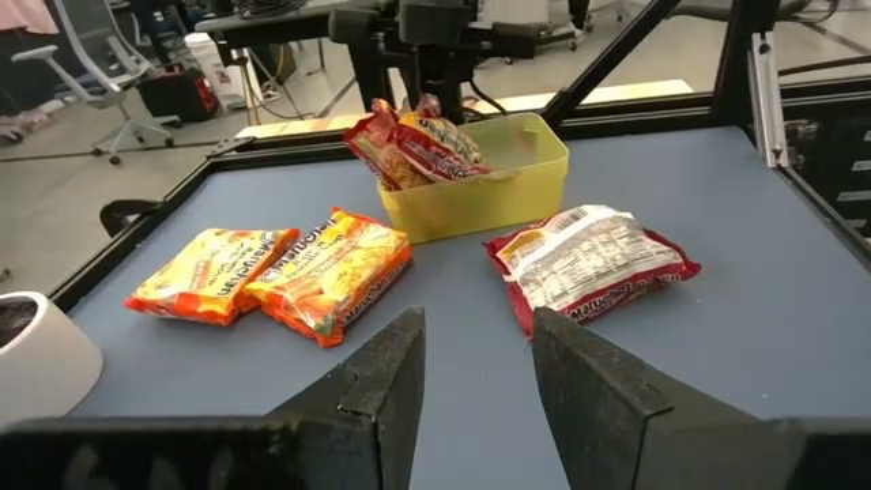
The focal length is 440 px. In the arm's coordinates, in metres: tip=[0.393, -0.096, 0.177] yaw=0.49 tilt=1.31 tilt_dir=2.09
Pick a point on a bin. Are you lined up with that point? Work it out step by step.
Bin: at (477, 204)
Where the gripper would land if it went straight down: below the picture
Offset right in the picture ≈ 0.009 m
Offset up in the picture ≈ 0.304 m
Picture right, in the arm's axes = (cos(yaw), sin(yaw)) = (cos(0.49), sin(0.49)) = (0.882, 0.471)
Picture up, in the arm's axes = (-sin(yaw), cos(yaw)) = (-0.471, 0.882)
Move = offset right * picture right + offset up * picture up = 0.009 * (0.882, 0.471) + 0.304 * (-0.471, 0.882) = (-0.135, 0.272) m
Target = tip + move = (0.393, -0.096) + (-0.135, 0.272) = (0.258, 0.176) m
Length of the move = sqrt((-0.135)^2 + 0.272^2) = 0.304 m
Lined up (within 0.02 m)? 0.304 >= 0.02, so no
